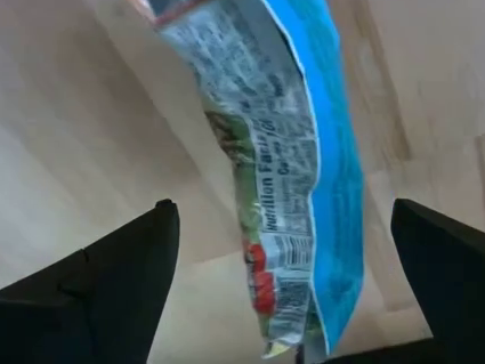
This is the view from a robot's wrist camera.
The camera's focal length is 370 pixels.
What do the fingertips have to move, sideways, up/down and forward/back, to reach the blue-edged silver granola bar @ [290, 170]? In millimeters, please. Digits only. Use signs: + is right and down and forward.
[-4, -22, -14]
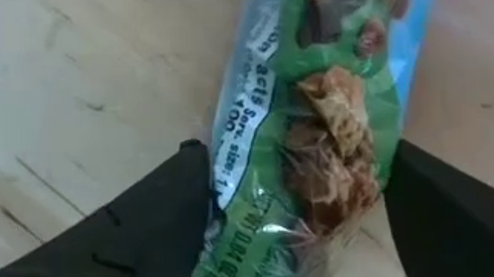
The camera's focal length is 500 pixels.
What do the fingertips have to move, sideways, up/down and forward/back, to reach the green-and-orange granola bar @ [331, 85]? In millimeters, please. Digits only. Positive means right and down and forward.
[2, -25, -15]
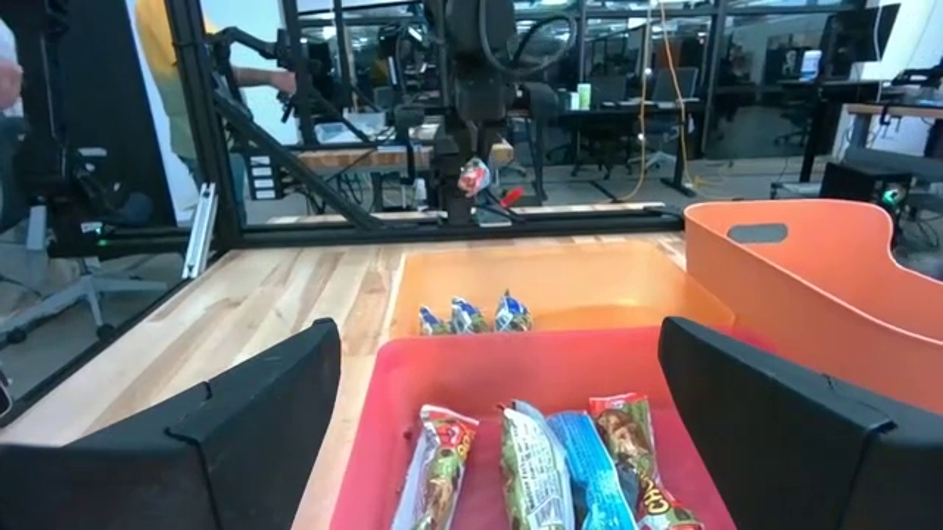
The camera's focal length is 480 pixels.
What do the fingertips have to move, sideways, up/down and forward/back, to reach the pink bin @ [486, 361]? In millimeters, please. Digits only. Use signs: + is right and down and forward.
[0, 121, 190]
